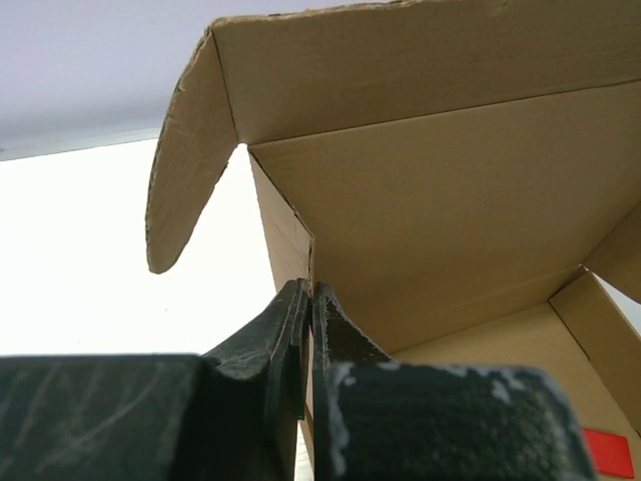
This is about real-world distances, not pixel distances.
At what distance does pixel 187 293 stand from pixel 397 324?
197mm

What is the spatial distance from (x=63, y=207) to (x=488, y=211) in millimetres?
422

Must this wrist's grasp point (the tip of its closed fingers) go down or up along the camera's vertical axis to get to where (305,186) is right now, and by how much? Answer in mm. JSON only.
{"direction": "up", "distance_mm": 41}

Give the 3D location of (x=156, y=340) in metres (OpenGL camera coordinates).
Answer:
(-0.148, -0.084, -0.344)

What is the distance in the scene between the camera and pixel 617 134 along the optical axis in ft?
0.672

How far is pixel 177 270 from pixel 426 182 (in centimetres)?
27.7

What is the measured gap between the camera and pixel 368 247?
213 millimetres

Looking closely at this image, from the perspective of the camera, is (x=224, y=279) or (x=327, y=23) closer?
(x=327, y=23)

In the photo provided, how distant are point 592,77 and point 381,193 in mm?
105

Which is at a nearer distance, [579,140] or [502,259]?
[579,140]

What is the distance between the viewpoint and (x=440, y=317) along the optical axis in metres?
0.317

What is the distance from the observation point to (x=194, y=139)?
0.393 ft

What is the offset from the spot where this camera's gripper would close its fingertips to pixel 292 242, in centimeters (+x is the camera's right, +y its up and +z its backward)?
(-0.8, 1.7, -0.1)

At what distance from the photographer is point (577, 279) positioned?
0.338 meters

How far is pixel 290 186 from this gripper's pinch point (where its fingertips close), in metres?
0.044

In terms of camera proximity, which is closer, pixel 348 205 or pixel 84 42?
pixel 348 205

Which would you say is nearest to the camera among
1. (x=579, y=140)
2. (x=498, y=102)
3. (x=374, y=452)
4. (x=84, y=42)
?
(x=374, y=452)

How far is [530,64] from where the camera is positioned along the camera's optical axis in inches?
6.07

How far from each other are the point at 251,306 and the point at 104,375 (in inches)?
13.21

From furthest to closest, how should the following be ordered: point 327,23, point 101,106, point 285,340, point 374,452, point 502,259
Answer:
point 101,106 > point 502,259 > point 327,23 > point 285,340 > point 374,452

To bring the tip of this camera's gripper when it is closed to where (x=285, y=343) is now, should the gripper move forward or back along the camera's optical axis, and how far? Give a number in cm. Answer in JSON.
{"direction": "back", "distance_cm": 6.3}

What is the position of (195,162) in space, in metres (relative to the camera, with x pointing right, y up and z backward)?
(-0.041, 0.026, -0.125)

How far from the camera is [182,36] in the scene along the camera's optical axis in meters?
0.423

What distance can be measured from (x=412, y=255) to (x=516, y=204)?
0.067 metres

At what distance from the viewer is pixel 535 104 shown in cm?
17.2

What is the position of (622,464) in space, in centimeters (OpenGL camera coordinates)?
(22.6, -16.7, -29.5)

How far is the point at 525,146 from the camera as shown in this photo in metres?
0.191
